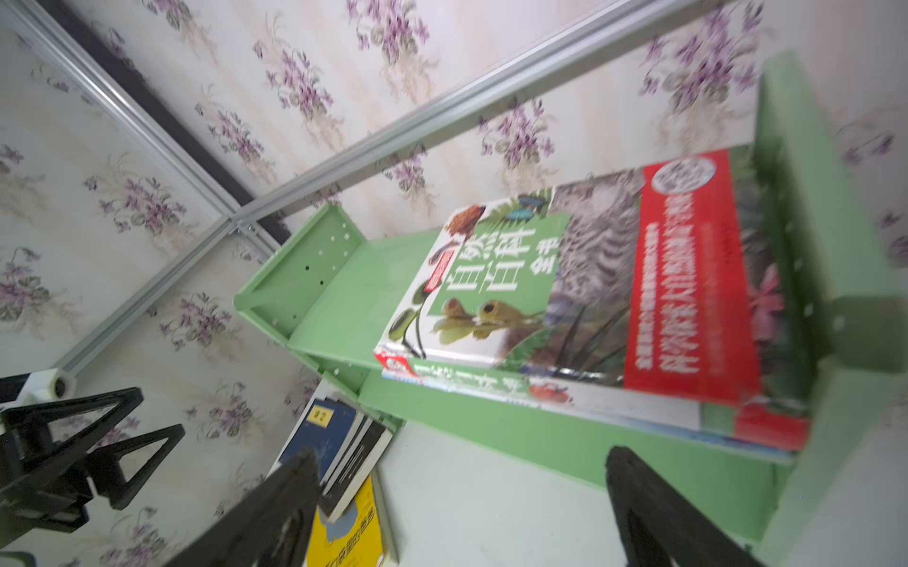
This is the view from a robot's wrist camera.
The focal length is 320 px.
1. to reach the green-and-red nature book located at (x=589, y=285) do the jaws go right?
yes
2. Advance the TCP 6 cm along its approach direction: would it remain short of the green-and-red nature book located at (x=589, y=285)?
yes
